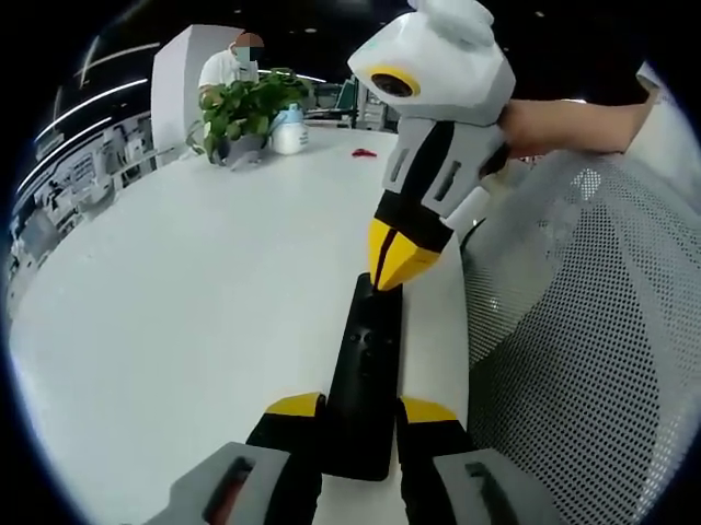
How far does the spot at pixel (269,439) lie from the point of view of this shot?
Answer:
0.065 metres.
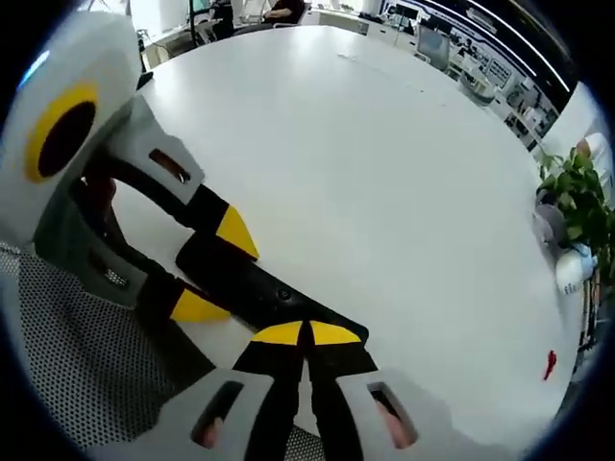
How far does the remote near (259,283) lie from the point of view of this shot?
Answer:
0.154 metres.
